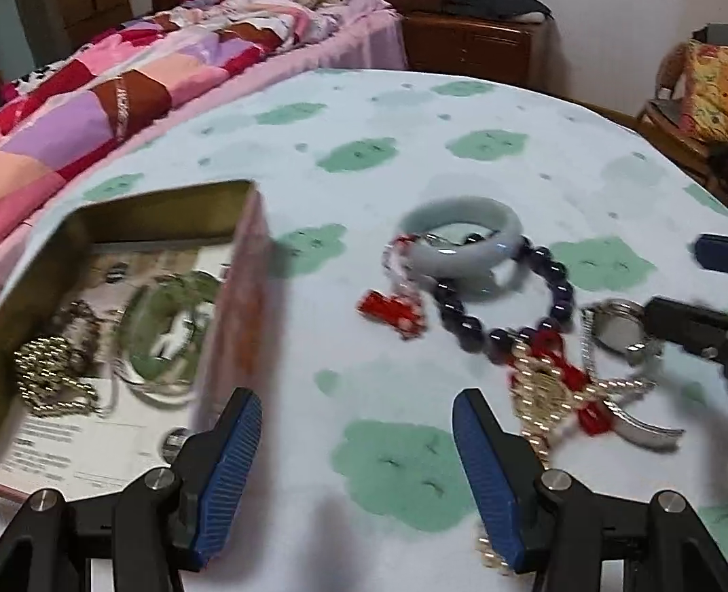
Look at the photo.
how far away is point 564,85 from the camera in this shot
a) 3389mm
b) 7175mm
c) 1601mm
c
How far does the silver watch at 619,327 sit from the open pink tin at 242,310?
a) 183mm
b) 41mm
c) 19mm
d) 86mm
a
I need to know: is the open pink tin at 242,310 nearer the camera than point 473,146 is?
a) Yes
b) No
a
Work out which of the silver watch at 619,327 and point 146,168 is closer to the camera.
a) the silver watch at 619,327
b) point 146,168
a
